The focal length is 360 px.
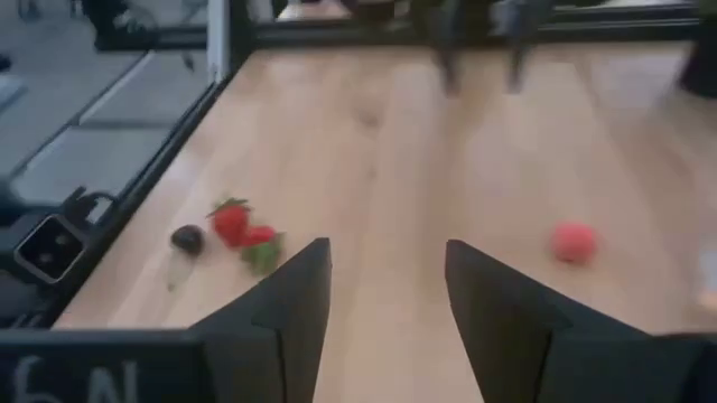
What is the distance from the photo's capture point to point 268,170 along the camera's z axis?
0.388m

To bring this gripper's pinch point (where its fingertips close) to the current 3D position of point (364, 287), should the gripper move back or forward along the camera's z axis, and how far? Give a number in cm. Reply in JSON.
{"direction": "forward", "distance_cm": 17.2}

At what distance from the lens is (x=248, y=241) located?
287 mm

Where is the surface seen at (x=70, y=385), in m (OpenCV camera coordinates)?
(-0.028, 0.018, 0.035)

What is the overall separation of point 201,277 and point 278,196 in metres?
0.104

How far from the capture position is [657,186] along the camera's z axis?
321 mm

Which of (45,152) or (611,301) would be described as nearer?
(611,301)

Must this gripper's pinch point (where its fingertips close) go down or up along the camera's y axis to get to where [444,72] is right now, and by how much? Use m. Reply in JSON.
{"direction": "up", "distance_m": 0.104}

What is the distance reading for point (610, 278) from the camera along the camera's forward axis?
0.870 ft

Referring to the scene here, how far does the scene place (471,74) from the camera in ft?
1.582

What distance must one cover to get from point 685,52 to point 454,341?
518mm

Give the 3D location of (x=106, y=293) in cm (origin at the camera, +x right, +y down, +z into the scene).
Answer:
(-20.9, 7.8, 29.9)

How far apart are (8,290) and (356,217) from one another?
306mm

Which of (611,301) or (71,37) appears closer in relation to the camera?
(611,301)

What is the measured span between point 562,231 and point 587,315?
0.244m

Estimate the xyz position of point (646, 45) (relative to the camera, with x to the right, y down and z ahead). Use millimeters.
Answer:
(401, -214, 490)

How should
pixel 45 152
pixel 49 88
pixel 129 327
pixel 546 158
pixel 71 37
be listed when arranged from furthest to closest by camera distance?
pixel 71 37 → pixel 49 88 → pixel 45 152 → pixel 546 158 → pixel 129 327

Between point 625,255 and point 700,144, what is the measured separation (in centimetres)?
17.8

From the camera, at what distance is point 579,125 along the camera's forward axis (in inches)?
15.27

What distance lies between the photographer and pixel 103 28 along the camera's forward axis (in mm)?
630

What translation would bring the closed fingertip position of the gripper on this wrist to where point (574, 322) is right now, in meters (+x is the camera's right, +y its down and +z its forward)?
(0.026, 0.002, -0.050)

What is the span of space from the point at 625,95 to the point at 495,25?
20.5cm

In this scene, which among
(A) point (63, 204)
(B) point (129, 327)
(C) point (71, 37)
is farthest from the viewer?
(C) point (71, 37)

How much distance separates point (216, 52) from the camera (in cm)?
54.5

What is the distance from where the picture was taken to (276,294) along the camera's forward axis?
6.8cm

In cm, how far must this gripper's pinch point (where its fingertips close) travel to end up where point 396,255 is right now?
19.2
